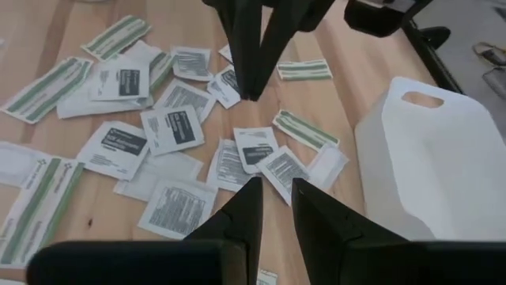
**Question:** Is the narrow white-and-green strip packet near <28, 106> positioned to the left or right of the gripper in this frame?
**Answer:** left

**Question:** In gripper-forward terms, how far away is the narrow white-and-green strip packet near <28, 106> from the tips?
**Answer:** 136 millimetres

